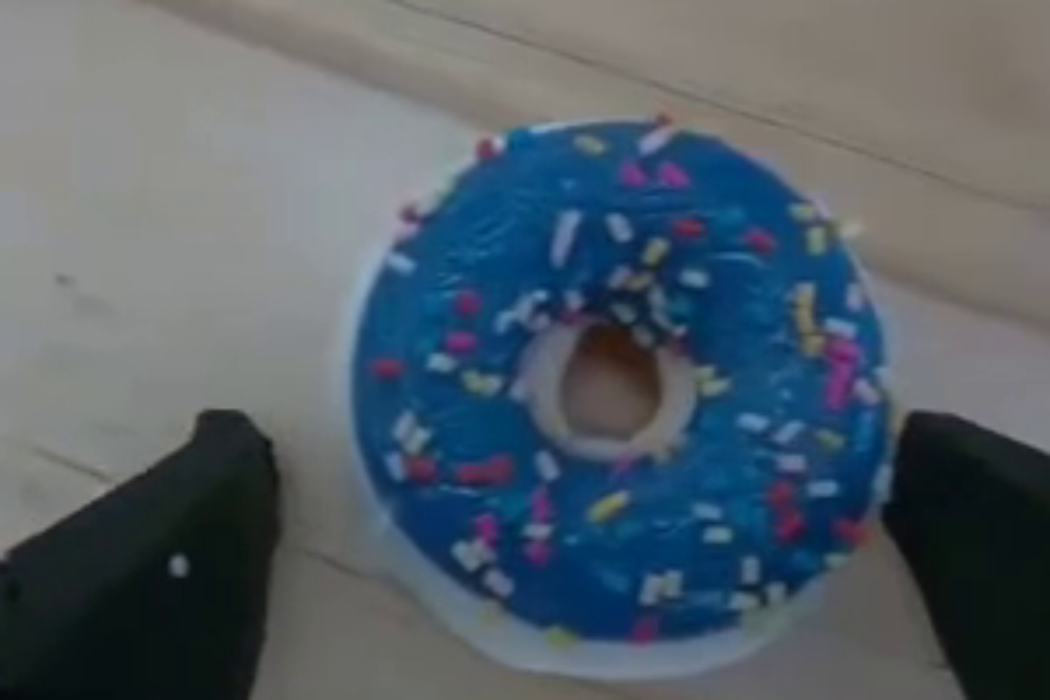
Q: Tell me the width of the blue-iced donut @ (603, 222) in the real world. [centimeters]
A: 4
Q: Estimate the distance between the camera and the blue-iced donut @ (603, 222). [centimeters]
A: 9
